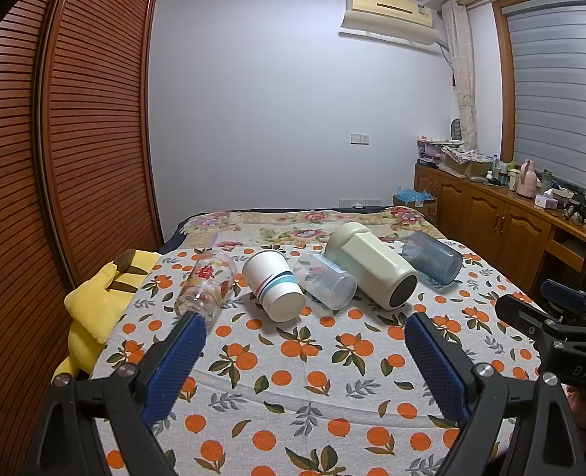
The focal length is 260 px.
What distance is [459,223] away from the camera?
168.5cm

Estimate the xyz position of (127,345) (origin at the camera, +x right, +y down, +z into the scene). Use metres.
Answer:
(-0.215, 0.136, 0.269)

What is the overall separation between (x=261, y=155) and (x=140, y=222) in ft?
4.34

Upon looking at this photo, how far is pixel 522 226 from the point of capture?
3.535ft

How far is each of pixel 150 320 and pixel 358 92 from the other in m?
2.32

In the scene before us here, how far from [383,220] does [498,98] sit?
154.8 centimetres

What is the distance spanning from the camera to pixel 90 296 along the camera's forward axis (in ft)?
1.45

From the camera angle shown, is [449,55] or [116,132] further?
[449,55]

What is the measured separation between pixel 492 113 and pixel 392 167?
1.12 metres

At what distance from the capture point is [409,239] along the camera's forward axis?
1.445 ft

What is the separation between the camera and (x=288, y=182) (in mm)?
2294

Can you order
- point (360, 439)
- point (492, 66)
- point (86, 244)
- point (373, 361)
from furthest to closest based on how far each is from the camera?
point (492, 66), point (86, 244), point (373, 361), point (360, 439)

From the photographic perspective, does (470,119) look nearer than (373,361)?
No

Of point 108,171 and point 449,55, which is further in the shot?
point 449,55

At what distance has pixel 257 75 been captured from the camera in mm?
1886

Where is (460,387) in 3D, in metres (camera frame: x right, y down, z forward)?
(0.051, 0.046, 0.059)

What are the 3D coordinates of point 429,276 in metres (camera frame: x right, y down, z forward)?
(0.235, 0.066, 0.408)

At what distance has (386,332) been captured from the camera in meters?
0.31

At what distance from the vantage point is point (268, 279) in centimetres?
33.0

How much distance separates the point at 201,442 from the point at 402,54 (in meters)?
2.77

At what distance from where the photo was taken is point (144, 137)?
1.09m

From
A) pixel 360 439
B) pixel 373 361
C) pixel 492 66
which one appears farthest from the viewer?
pixel 492 66
